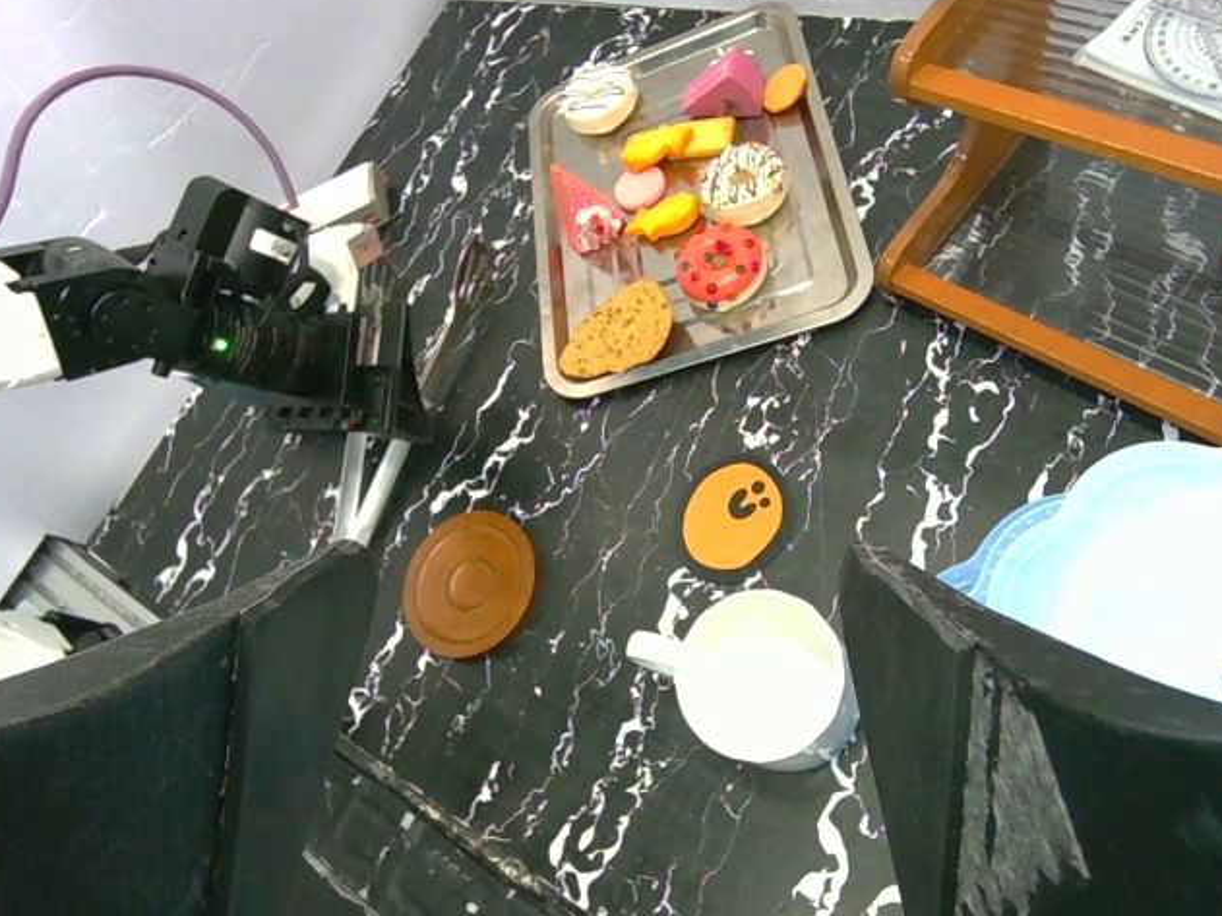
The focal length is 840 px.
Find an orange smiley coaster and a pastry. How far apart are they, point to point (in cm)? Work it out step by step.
Orange smiley coaster: at (731, 514), depth: about 56.3 cm
Pastry: at (622, 334), depth: about 63.2 cm
Offset across the image: about 15.0 cm
Depth offset = 63.2 - 56.3 = 6.9 cm
Total distance = sqrt(offset across the image^2 + depth offset^2) = sqrt(15.0^2 + 6.9^2) = 16.5 cm
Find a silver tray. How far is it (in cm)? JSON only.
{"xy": [816, 287], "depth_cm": 61.2}
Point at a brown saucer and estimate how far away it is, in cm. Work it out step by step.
Pixel: (469, 581)
Edges: (417, 638), (522, 532)
Span in pixels = sqrt((522 - 417)^2 + (638 - 532)^2) = 149 px
True span: about 10.8 cm
Depth = focal length * true span / span in pixels = 840 * 10.8 / 149 = 60.9 cm
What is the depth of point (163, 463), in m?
0.808
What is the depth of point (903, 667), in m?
0.114
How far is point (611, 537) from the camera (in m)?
0.594
